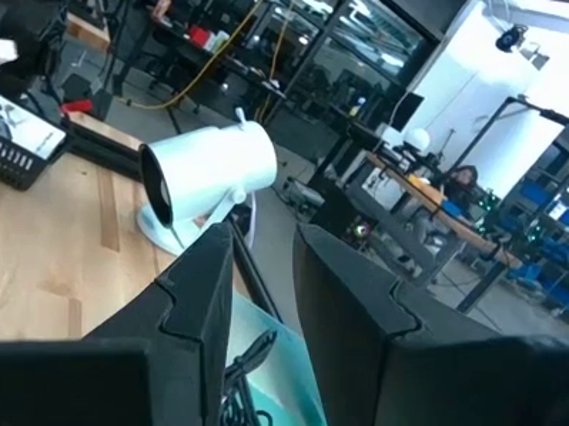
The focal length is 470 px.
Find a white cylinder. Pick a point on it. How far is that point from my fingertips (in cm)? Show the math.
Where the fingertips would meet: pixel (273, 248), depth ≈ 10.9 cm
White cylinder: pixel (211, 161), depth ≈ 54.9 cm
Forward = object depth - fingertip depth = 54.9 - 10.9 = 44.0 cm
Right of the fingertips ≈ -3.0 cm
Down from the fingertips ≈ -2.8 cm
Total distance = sqrt(forward^2 + right^2 + down^2) = sqrt(44.0^2 + (-3.0)^2 + (-2.8)^2) = 44.2 cm
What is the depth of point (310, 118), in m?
4.506
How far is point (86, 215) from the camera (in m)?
0.543
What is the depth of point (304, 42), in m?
4.263
